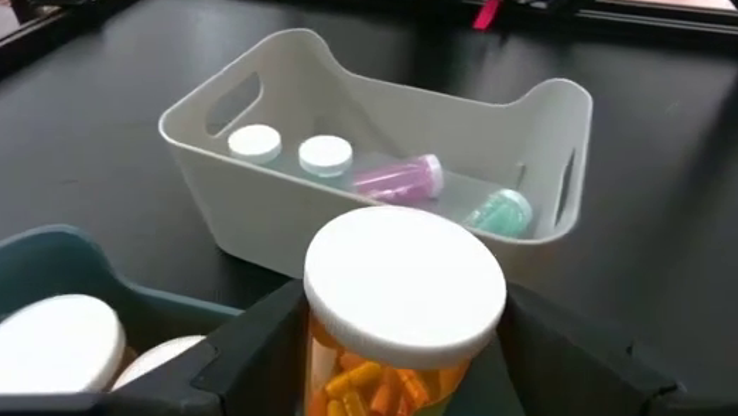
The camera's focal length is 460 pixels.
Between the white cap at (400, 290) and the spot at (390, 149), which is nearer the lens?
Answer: the white cap at (400, 290)
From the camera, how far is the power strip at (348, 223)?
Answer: can't see any power strip
